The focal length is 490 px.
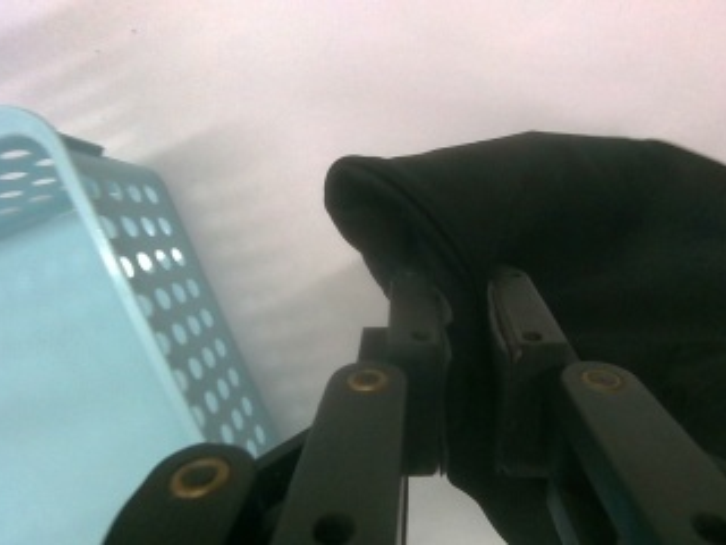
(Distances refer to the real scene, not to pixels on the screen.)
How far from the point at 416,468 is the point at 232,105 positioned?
0.681ft

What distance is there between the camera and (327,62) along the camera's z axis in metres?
0.236

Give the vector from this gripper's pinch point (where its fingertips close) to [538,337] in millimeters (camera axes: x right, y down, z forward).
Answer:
(9, 3, -32)

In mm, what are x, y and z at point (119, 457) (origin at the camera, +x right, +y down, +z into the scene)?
(-124, 94, 262)

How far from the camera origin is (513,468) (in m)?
0.080

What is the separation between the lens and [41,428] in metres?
0.262

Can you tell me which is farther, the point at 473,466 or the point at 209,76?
the point at 209,76

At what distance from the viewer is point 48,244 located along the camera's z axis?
25.1cm

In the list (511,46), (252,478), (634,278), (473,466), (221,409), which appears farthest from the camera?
(511,46)

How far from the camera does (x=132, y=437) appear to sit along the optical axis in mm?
260

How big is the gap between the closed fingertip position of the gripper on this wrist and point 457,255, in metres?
0.013

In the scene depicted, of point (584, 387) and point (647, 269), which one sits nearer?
point (584, 387)

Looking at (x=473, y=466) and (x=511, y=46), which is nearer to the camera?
(x=473, y=466)

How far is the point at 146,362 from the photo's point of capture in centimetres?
25.6

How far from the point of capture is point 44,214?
0.243 meters

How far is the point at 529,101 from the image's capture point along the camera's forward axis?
233 mm

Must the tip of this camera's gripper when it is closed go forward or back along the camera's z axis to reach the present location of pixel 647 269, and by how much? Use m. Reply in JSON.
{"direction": "forward", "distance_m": 0.062}

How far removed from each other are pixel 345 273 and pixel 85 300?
128 mm

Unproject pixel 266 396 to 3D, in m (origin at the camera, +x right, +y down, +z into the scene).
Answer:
(-0.049, 0.063, 0.258)

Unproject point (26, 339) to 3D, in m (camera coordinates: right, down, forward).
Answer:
(-0.165, 0.033, 0.257)

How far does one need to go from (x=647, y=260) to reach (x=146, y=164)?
22.7 centimetres

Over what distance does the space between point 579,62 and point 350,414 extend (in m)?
0.230

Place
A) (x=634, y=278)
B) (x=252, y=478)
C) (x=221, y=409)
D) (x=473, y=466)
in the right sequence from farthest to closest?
(x=221, y=409) → (x=634, y=278) → (x=473, y=466) → (x=252, y=478)

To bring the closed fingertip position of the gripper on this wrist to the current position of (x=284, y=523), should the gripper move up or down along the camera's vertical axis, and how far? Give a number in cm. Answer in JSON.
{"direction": "down", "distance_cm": 1.7}

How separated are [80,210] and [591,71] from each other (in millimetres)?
225

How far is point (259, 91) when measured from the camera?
239 mm

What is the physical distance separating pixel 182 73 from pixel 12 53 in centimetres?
7.7
